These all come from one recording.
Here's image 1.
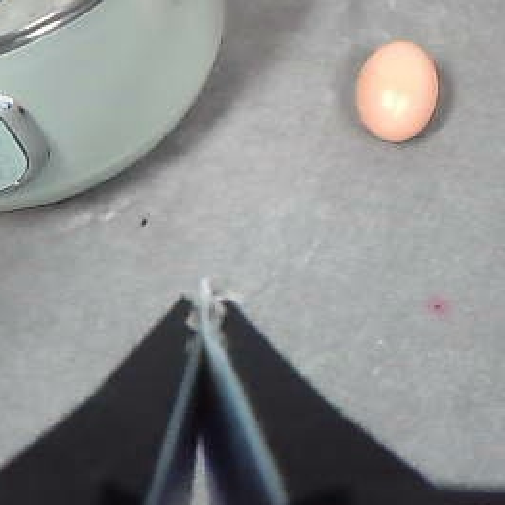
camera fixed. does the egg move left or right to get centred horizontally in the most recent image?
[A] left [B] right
[A]

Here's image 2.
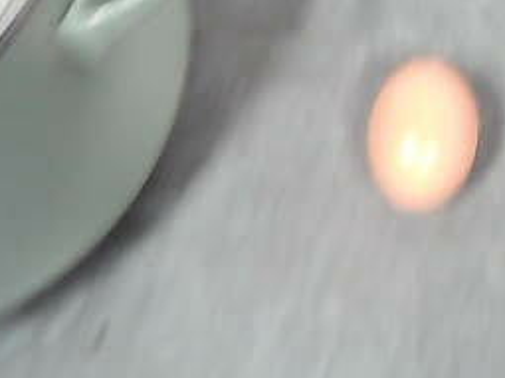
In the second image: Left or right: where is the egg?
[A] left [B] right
[B]

